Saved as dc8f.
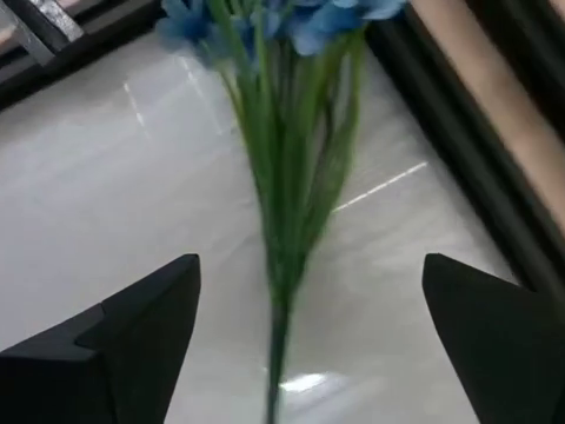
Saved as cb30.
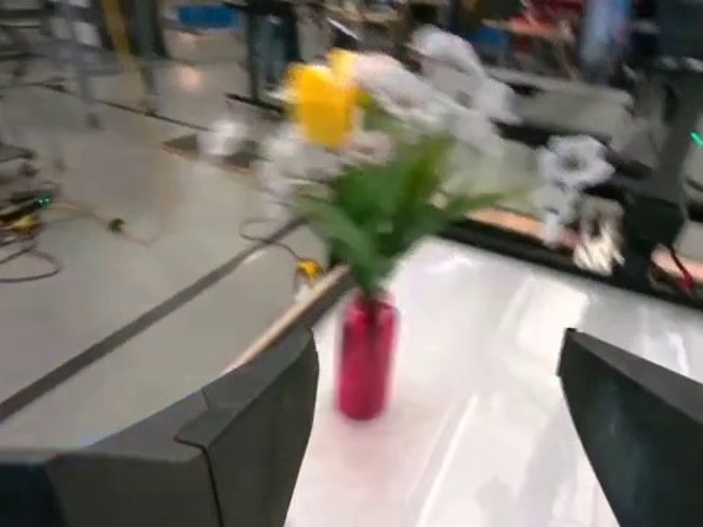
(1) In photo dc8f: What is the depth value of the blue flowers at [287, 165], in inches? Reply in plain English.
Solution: Its depth is about 6.5 inches.
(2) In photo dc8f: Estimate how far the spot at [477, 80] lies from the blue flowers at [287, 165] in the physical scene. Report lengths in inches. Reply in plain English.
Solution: Best guess: 3.8 inches.
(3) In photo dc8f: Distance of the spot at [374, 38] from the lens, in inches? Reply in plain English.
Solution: Looks like 7.2 inches.
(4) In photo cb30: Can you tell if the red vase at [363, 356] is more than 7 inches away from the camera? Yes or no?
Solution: yes
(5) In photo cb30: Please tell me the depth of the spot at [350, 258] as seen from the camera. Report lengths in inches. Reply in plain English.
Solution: 14.3 inches or so.
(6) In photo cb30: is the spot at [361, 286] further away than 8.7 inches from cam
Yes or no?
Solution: yes
